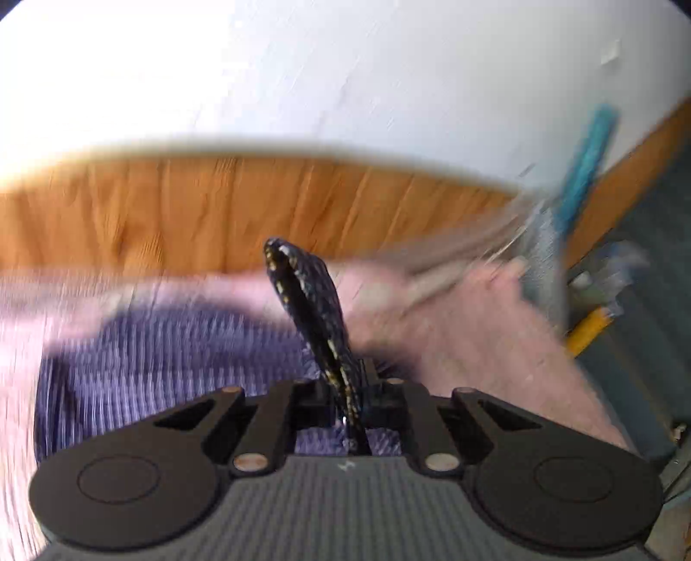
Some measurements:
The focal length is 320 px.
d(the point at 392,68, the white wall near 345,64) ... 2.6 inches
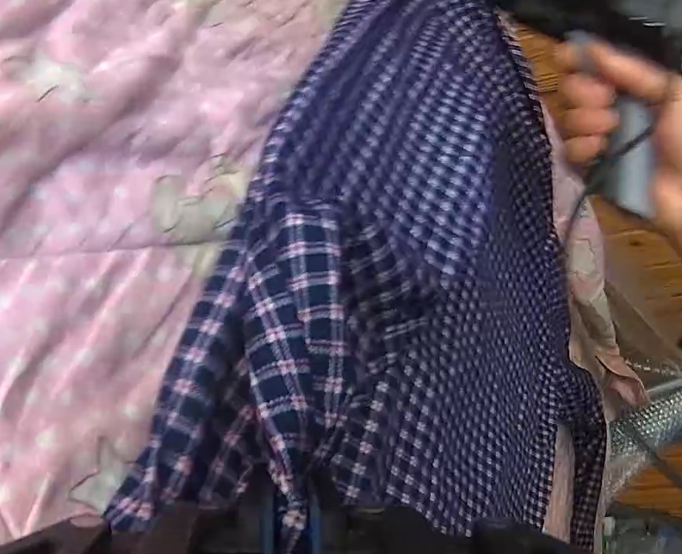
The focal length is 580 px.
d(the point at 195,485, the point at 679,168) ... 12.9 inches
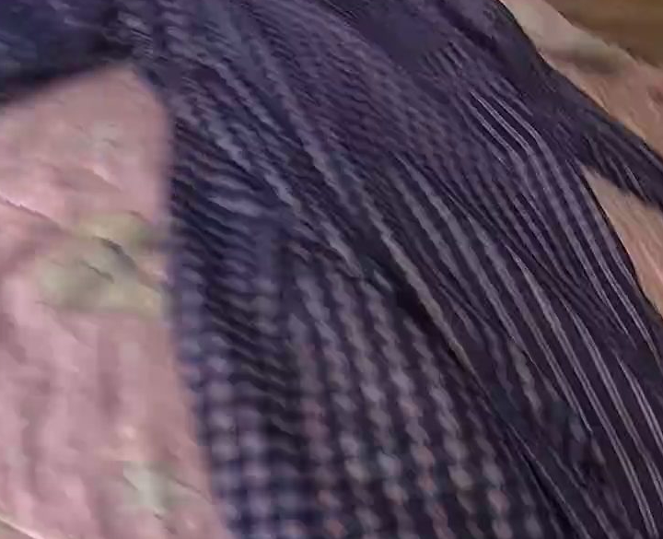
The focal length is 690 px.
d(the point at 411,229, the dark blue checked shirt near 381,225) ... 0.8 inches
